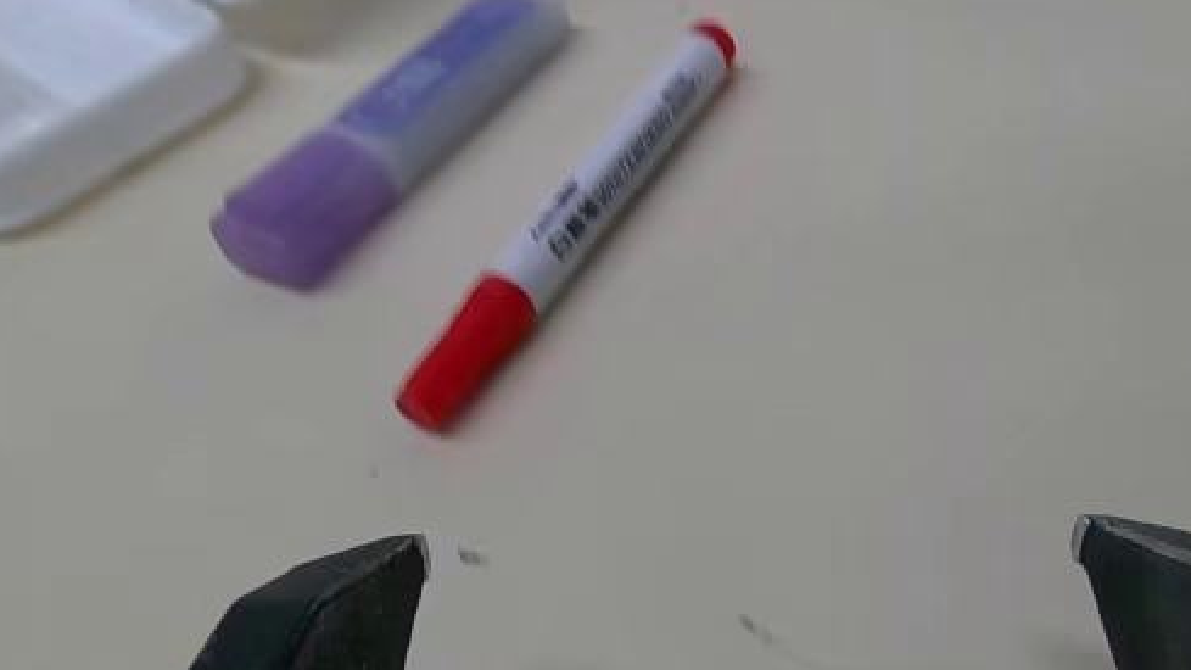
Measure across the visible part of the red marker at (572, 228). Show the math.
Physical size ≈ 1.2 cm
Edges: (545, 207), (593, 245)
Size in pixels = sqrt((593 - 545)^2 + (245 - 207)^2) = 61 px
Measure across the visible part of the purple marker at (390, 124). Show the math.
Physical size ≈ 2.3 cm
Edges: (362, 96), (430, 165)
Size in pixels = sqrt((430 - 362)^2 + (165 - 96)^2) = 97 px
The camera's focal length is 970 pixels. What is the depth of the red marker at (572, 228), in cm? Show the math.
Depth = focal length * physical size / size in pixels = 970 * 1.2 / 61 = 19.1 cm
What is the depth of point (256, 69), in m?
0.269
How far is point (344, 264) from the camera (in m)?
0.214
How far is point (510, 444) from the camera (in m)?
0.178
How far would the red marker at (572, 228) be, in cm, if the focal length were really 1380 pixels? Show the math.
Depth = focal length * physical size / size in pixels = 1380 * 1.2 / 61 = 27.1 cm
